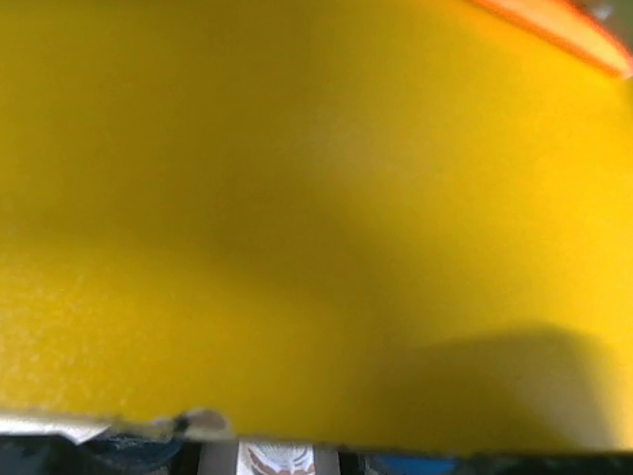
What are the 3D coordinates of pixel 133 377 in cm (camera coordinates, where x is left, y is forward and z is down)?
(1.4, 4.1, 1.1)

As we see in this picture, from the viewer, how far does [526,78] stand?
0.052 meters

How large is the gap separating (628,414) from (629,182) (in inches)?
0.93

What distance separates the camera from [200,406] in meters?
0.042

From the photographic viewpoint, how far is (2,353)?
0.125 feet

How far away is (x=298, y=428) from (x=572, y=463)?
0.068ft

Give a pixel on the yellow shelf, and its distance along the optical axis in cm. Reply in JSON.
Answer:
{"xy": [174, 175], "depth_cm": 4.3}

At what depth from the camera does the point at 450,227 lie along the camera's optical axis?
5.0cm

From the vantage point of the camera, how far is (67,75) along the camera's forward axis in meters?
0.040

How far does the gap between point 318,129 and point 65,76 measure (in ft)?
0.068

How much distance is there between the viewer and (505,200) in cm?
5.2

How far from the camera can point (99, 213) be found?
4.1 cm

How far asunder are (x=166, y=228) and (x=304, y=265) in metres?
0.012

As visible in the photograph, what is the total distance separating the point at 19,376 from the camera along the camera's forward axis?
0.038 meters

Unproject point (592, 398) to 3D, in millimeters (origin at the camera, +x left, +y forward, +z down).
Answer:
(-28, 55, 16)
